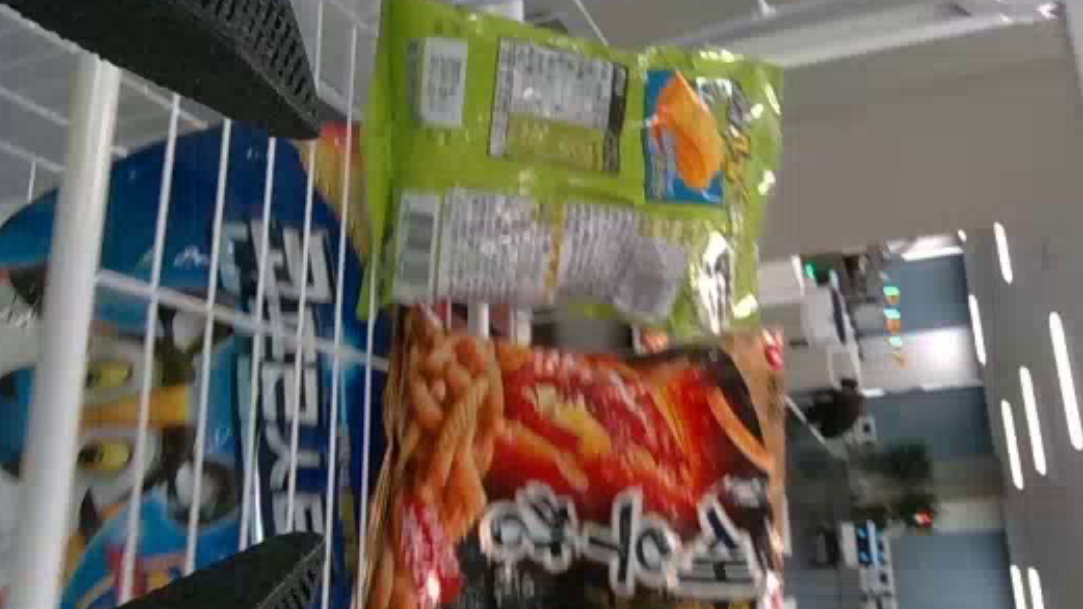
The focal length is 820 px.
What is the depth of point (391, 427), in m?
0.380
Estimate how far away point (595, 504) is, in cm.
36.5
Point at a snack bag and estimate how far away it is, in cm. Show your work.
Location: (547, 169)
Edge pixels: (365, 135), (766, 195)
Span in pixels = sqrt((766 - 365)^2 + (195 - 135)^2) = 405 px
True span ≈ 20.6 cm
Depth = focal length * true span / span in pixels = 820 * 20.6 / 405 = 41.7 cm
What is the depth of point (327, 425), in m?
0.404
